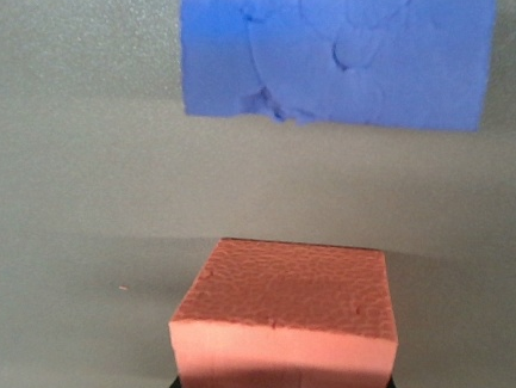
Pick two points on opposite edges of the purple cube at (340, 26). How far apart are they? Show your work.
True size ≈ 6.0 cm
Opposite edges: (180, 26), (492, 26)
Size in pixels = 492 - 180 = 312 px
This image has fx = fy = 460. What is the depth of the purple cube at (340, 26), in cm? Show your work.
Depth = focal length · true size / size in pixels = 460 · 6.0 / 312 = 8.8 cm
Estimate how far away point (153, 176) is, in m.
0.162
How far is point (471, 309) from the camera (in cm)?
17.4
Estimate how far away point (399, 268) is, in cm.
17.0
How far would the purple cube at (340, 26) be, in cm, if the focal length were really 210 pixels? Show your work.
Depth = focal length · true size / size in pixels = 210 · 6.0 / 312 = 4.0 cm
